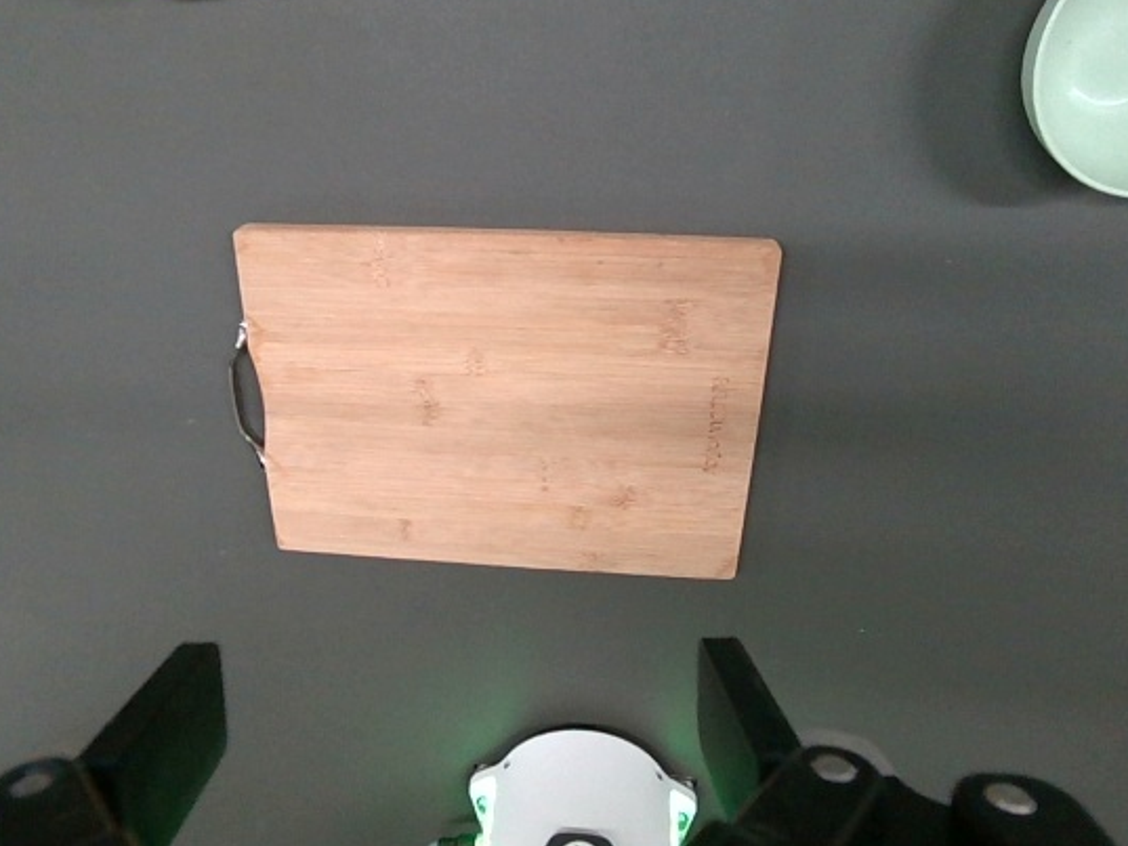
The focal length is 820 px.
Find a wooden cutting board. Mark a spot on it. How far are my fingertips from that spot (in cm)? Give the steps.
Where the fingertips would meet: at (463, 692), depth ≈ 16.4 cm
Wooden cutting board: at (488, 397), depth ≈ 52.8 cm
Ahead = object depth − fingertip depth = 52.8 − 16.4 = 36.4 cm
Right of the fingertips ≈ -0.7 cm
Down from the fingertips ≈ -5.4 cm
Straight-line distance = √(ahead² + right² + down²) = √(36.4² + (-0.7)² + (-5.4)²) = 36.8 cm
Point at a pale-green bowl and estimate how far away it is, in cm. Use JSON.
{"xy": [1103, 49], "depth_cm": 41.6}
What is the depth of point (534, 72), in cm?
45.7
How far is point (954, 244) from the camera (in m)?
0.472
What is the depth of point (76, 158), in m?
0.502
